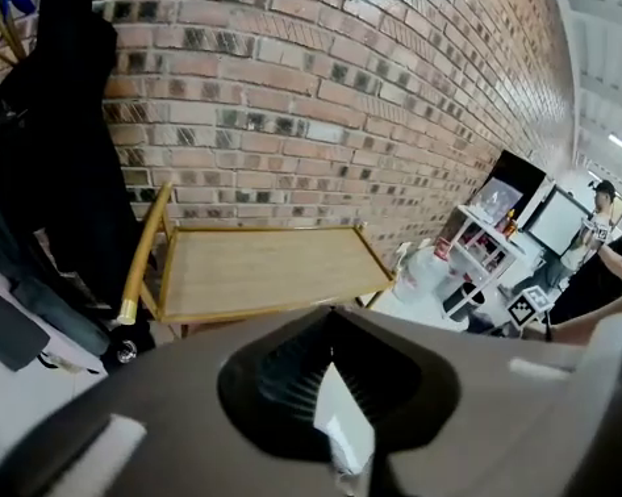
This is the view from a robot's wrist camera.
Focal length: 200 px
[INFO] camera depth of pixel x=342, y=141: 55 cm
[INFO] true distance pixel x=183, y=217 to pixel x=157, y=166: 19 cm
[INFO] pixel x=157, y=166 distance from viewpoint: 43 cm
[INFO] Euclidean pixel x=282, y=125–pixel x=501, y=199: 137 cm
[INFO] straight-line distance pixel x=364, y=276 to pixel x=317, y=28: 69 cm
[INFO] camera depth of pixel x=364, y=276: 60 cm
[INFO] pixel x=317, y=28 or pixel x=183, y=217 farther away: Pixel x=183, y=217
